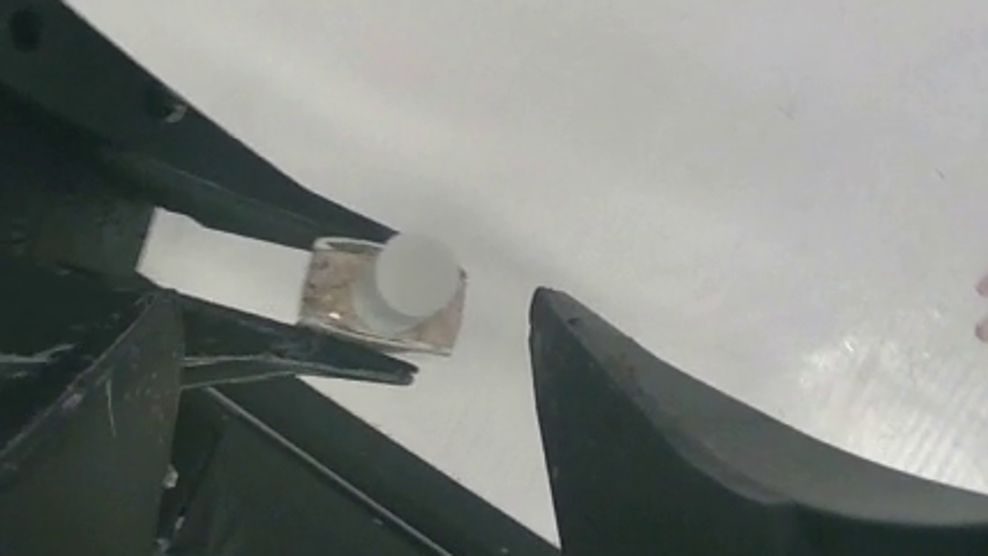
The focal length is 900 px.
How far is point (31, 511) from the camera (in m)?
0.079
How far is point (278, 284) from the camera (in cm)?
50.2
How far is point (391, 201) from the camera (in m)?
0.479
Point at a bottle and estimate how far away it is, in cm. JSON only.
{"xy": [384, 289], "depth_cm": 19.0}
